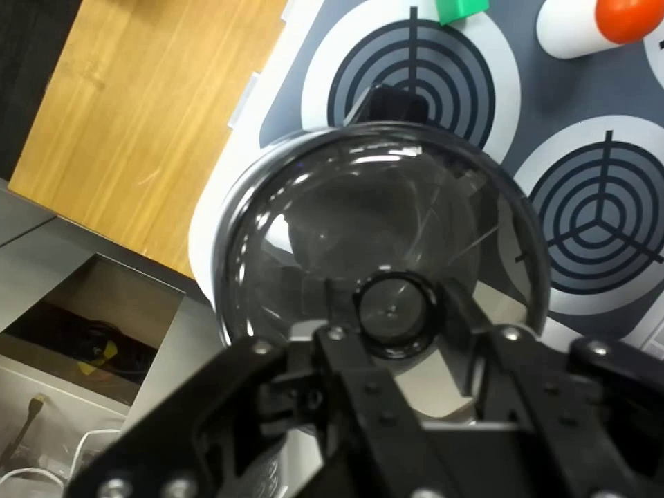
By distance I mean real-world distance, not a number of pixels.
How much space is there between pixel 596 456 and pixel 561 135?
0.242 meters

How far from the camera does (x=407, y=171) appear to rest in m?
0.176

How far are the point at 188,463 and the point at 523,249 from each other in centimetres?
13.9

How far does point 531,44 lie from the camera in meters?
0.273

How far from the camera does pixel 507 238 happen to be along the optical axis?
0.596 ft

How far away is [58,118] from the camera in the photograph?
75.7 centimetres

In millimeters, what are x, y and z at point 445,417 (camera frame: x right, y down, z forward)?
(42, 64, 194)

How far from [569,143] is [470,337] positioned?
0.635ft

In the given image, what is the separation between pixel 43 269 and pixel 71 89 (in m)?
0.301

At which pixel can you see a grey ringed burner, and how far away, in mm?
(414, 63), 269 mm

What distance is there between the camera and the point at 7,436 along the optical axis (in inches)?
26.23

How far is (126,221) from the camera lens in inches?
31.94

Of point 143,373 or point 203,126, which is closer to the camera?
point 203,126

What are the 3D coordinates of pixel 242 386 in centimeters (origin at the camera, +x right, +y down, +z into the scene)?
(-1.9, 2.8, 10.4)

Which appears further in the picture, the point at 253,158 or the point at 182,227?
the point at 182,227

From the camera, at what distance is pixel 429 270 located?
180 millimetres

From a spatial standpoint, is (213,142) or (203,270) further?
(213,142)

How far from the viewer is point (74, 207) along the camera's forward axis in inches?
31.35
